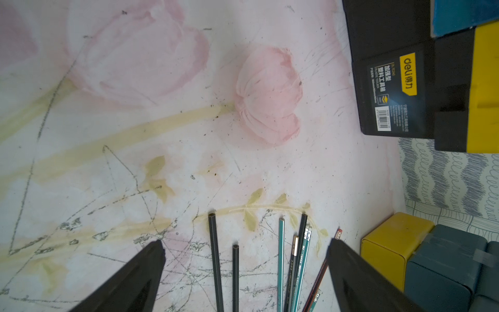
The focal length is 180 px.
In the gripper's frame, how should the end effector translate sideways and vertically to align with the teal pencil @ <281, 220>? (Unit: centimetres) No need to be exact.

Move 5 cm to the right and 9 cm down.

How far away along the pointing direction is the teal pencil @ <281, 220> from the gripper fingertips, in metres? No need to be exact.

Approximately 0.11 m.

